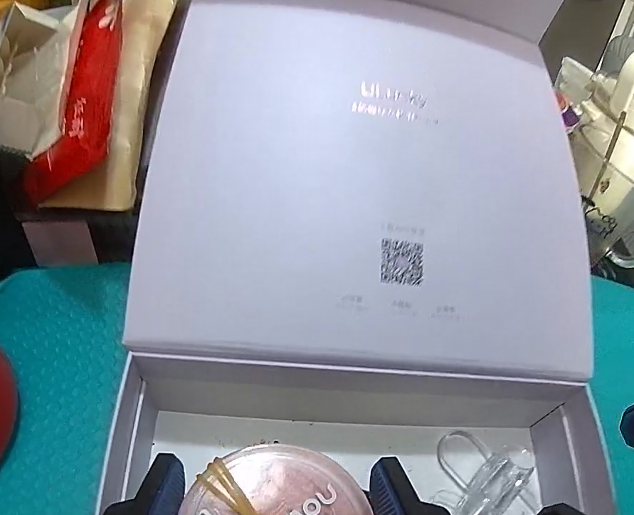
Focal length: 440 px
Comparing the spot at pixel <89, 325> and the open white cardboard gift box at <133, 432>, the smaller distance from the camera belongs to the open white cardboard gift box at <133, 432>.
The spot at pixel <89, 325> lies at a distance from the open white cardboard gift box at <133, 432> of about 8.8 centimetres.
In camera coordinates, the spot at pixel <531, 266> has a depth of 19.4 centimetres.
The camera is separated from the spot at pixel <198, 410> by 19.3 centimetres.
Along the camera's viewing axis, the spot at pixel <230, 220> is 17.7 centimetres out.
